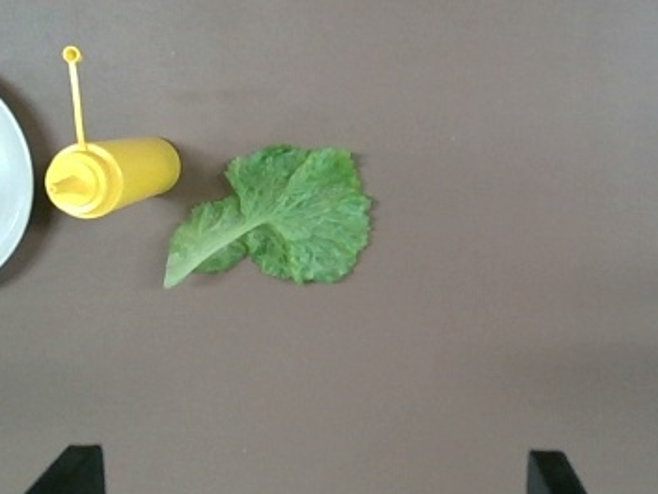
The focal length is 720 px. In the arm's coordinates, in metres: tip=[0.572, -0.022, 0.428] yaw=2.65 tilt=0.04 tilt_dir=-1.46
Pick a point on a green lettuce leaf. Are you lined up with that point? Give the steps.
Green lettuce leaf: pixel (293, 215)
Where the gripper would land: (362, 233)
Error right in the picture ~ -0.054 m
Error up in the picture ~ 0.016 m
Picture right, in the arm's axes = (cos(yaw), sin(yaw)) = (cos(2.65), sin(2.65)) = (-0.882, 0.472)
Picture up, in the arm's axes = (-sin(yaw), cos(yaw)) = (-0.472, -0.882)
Move = error right * picture right + error up * picture up = -0.054 * (-0.882, 0.472) + 0.016 * (-0.472, -0.882) = (0.040, -0.040) m
Goal = tip + move = (0.572, -0.022) + (0.040, -0.040) = (0.612, -0.062) m
Length of the move = sqrt(0.040**2 + (-0.040)**2) = 0.057 m
Lined up (within 0.02 m)? 0.057 >= 0.02, so no
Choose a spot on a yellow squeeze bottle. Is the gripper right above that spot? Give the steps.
Yellow squeeze bottle: pixel (94, 178)
Where the gripper would land: (362, 233)
Error right in the picture ~ -0.158 m
Error up in the picture ~ 0.054 m
Picture right, in the arm's axes = (cos(yaw), sin(yaw)) = (cos(2.65), sin(2.65)) = (-0.882, 0.472)
Picture up, in the arm's axes = (-sin(yaw), cos(yaw)) = (-0.472, -0.882)
Move = error right * picture right + error up * picture up = -0.158 * (-0.882, 0.472) + 0.054 * (-0.472, -0.882) = (0.114, -0.122) m
Goal = tip + move = (0.572, -0.022) + (0.114, -0.122) = (0.686, -0.144) m
Length of the move = sqrt(0.114**2 + (-0.122)**2) = 0.167 m
Lined up (within 0.02 m)? 0.167 >= 0.02, so no
